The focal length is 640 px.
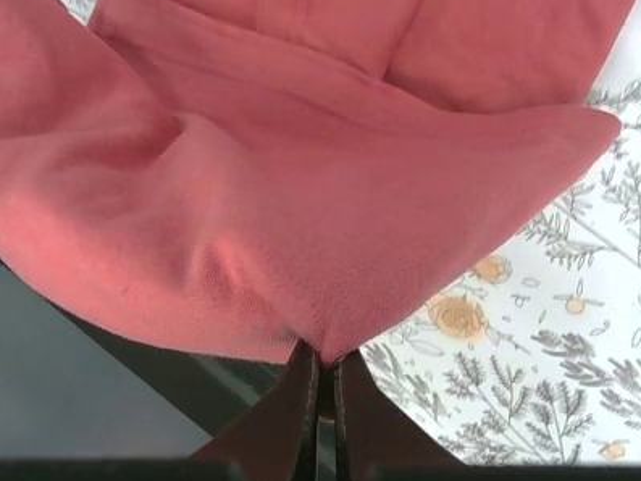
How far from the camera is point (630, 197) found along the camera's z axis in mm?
290

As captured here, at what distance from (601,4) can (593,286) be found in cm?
13.6

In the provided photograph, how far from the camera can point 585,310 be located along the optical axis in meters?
0.325

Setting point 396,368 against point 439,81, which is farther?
point 396,368

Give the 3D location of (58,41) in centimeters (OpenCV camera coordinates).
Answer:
(-9.3, -7.1, 23.0)

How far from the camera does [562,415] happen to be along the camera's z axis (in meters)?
0.360

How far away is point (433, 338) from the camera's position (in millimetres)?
372

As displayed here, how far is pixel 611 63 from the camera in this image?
26.9 cm

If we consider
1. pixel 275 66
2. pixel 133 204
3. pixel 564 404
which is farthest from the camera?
pixel 564 404

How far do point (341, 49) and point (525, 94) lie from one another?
0.282 ft

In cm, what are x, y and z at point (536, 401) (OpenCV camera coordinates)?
(12.6, 9.4, 36.2)

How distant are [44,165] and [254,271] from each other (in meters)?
0.085

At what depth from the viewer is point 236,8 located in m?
0.314

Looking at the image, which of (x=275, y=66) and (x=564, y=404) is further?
(x=564, y=404)

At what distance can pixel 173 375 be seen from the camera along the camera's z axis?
48.4cm

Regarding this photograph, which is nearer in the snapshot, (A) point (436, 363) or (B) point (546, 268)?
(B) point (546, 268)

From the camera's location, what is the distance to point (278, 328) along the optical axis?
0.144 meters

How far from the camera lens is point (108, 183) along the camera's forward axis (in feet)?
0.612

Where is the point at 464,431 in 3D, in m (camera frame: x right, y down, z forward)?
(0.091, 0.121, 0.396)

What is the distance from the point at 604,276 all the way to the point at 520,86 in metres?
0.107

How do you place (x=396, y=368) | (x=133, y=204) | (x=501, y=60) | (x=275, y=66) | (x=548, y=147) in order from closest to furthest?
(x=133, y=204) < (x=548, y=147) < (x=501, y=60) < (x=275, y=66) < (x=396, y=368)

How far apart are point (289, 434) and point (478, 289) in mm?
274

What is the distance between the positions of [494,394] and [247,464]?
0.326 m
